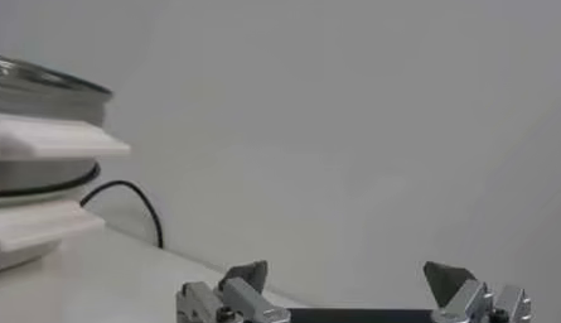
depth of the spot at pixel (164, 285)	52.4cm
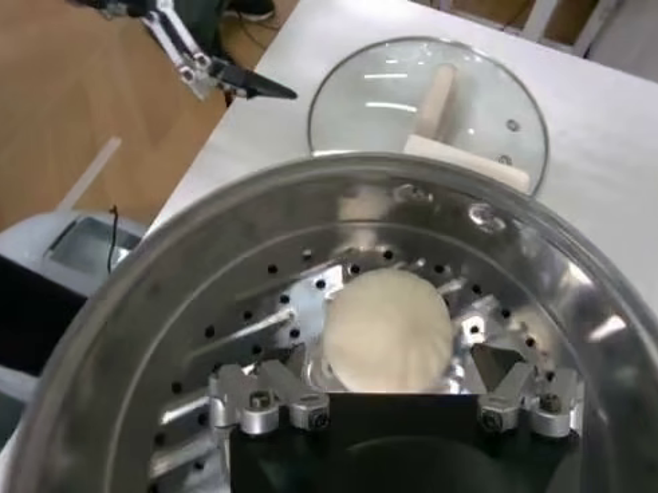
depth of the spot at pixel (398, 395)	16.4cm
